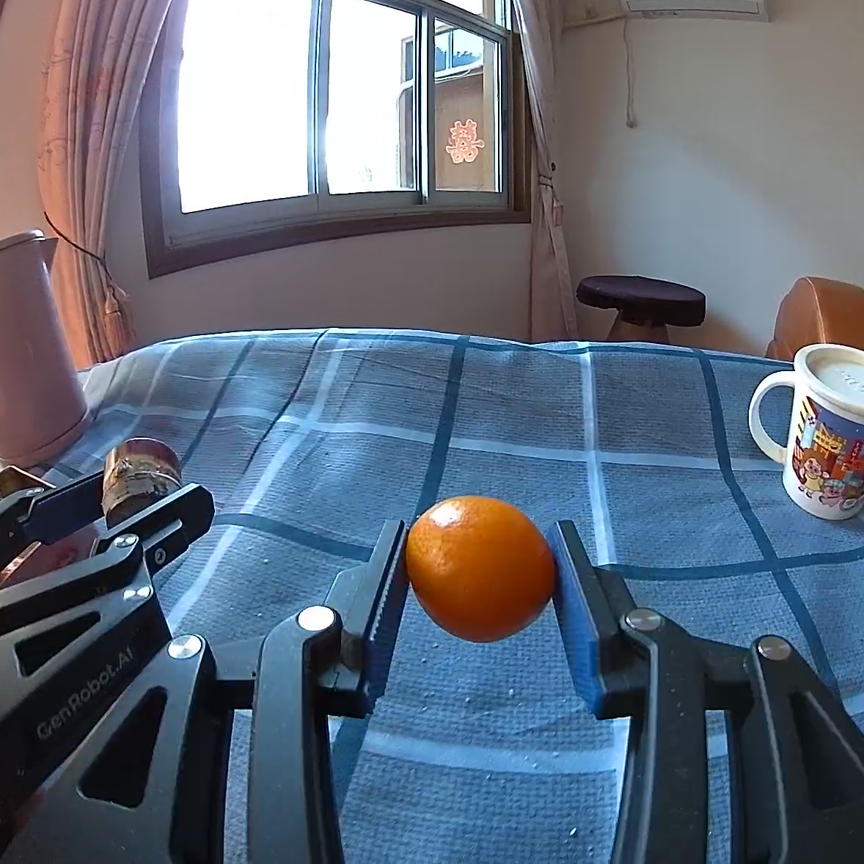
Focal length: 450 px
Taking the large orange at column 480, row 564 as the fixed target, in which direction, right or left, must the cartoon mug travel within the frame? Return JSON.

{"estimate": "left"}

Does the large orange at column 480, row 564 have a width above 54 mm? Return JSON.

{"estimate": false}

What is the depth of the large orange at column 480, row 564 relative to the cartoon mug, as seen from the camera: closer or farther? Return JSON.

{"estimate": "closer"}

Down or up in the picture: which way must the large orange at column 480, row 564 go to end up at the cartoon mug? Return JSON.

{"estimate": "up"}

